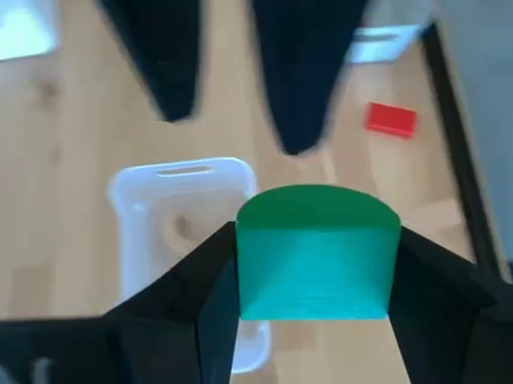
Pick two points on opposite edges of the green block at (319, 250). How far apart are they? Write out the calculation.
Physical size ≈ 3.7 cm
Opposite edges: (319, 185), (319, 319)
Size in the image = 319 - 185 = 134 px
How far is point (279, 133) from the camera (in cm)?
8.4
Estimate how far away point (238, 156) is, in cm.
45.4
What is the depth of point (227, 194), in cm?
44.1
